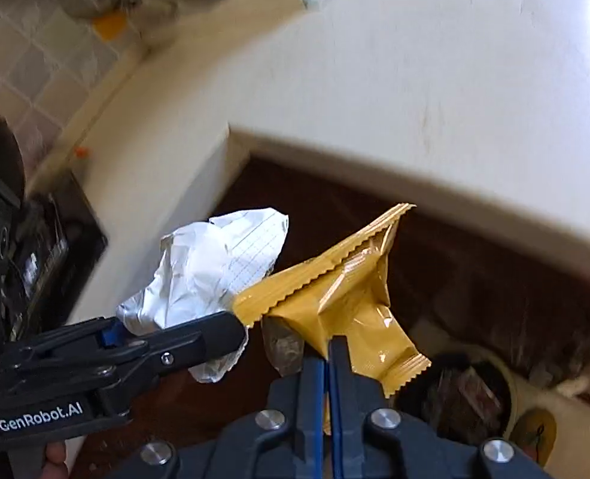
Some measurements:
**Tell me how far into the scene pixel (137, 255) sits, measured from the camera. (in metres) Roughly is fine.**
Roughly 0.29 metres.

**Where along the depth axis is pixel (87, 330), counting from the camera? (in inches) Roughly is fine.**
Close to 7 inches.

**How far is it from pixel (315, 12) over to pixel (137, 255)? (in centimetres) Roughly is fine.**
It comes to 30 centimetres.

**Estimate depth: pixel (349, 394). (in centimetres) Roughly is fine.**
9 centimetres from the camera.

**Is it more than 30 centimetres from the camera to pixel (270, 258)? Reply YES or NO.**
NO

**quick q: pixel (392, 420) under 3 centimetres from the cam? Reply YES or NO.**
NO

